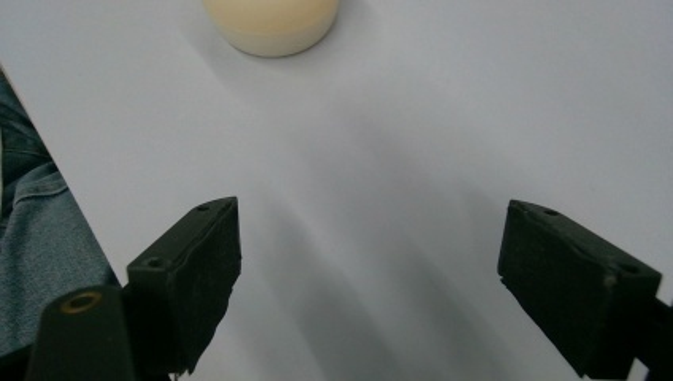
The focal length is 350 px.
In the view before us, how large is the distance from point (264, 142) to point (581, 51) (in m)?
0.169

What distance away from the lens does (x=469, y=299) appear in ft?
0.452

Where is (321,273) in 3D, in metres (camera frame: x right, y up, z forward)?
(-0.006, -0.034, 0.139)

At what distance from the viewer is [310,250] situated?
0.142 metres

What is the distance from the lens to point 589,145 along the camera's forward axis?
0.161m

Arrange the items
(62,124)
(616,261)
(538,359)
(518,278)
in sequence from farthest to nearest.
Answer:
(62,124)
(538,359)
(518,278)
(616,261)

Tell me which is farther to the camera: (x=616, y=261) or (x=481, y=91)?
(x=481, y=91)

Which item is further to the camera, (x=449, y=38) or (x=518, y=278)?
(x=449, y=38)

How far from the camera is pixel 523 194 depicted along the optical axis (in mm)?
154

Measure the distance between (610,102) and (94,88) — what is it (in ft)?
0.831

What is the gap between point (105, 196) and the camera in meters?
0.148

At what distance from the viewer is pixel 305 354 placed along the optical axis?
0.129m

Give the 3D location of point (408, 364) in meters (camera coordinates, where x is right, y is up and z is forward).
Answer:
(0.027, -0.066, 0.129)

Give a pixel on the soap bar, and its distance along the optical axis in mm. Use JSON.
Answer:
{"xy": [273, 24], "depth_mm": 149}

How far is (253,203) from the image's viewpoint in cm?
14.8

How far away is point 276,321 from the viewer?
0.133 meters

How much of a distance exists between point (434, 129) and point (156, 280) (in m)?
0.134

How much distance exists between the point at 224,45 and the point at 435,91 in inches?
4.22
